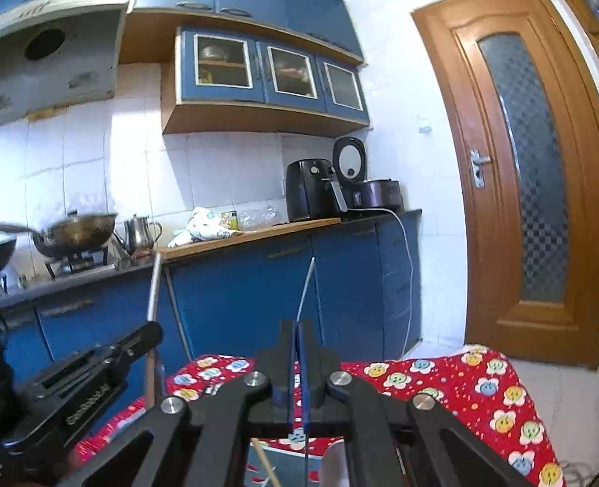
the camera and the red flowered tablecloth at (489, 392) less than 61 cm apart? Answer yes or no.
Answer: Yes.
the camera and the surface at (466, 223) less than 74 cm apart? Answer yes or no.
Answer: No.
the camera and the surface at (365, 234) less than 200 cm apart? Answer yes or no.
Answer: Yes.
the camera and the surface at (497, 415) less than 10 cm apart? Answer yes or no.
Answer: No.
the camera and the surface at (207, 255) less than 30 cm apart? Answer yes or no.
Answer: No.
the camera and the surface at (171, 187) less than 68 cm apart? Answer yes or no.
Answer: No.
